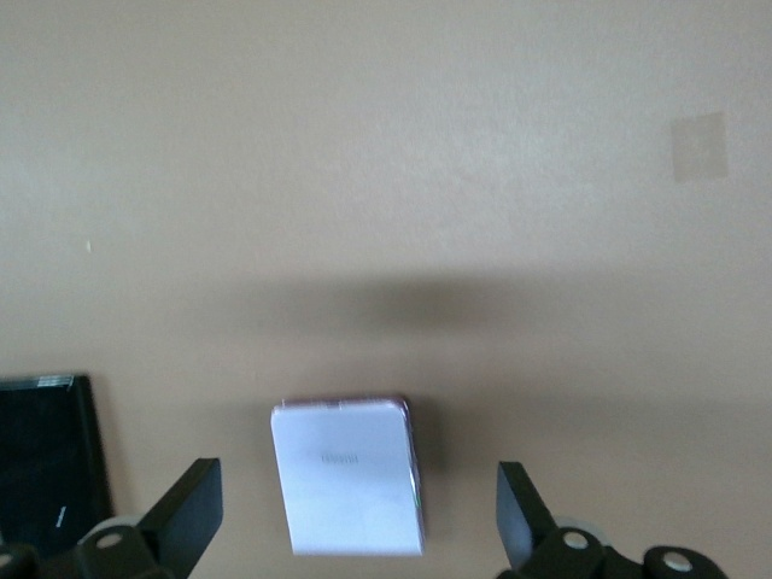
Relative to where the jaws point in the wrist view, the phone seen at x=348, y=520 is 0.066 meters down.
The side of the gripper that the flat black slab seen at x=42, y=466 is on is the left.
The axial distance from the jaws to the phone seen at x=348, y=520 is 0.079 meters.
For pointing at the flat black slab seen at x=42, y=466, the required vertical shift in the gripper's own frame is down.
